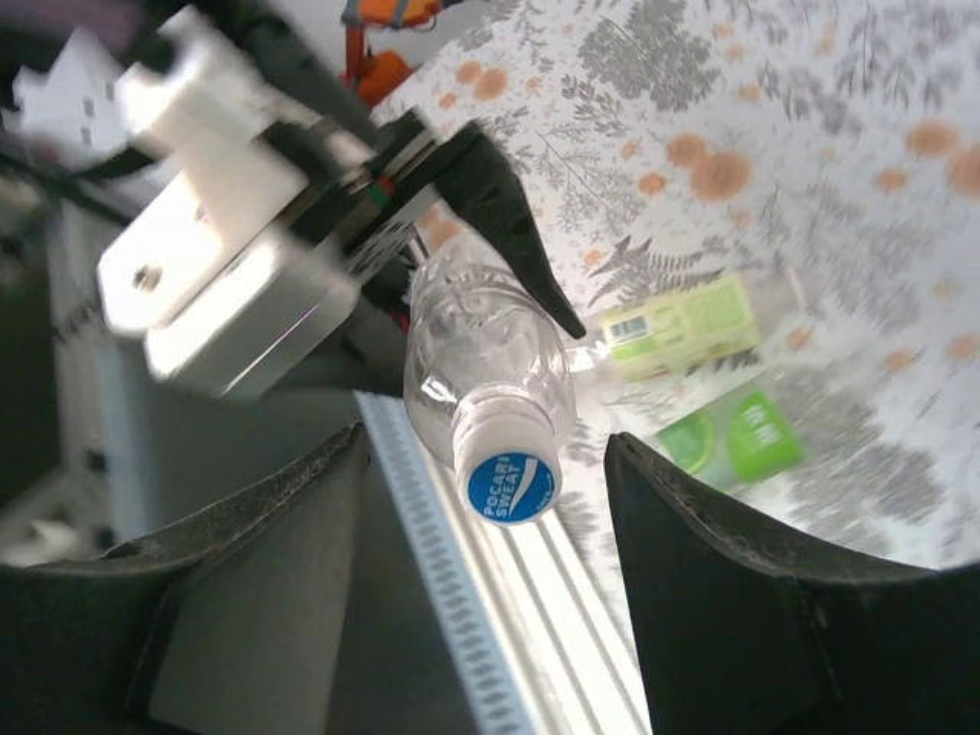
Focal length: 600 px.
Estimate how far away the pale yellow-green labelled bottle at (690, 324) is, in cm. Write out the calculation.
Physical span ≈ 5.8 cm
Opposite edges: (679, 289), (703, 364)
Span in pixels = √((703 - 679)² + (364 - 289)²) = 79 px
Depth = focal length × physical span / span in pixels = 600 × 5.8 / 79 = 44.1 cm
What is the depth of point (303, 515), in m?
0.098
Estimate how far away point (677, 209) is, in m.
0.503
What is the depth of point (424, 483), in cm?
54.3
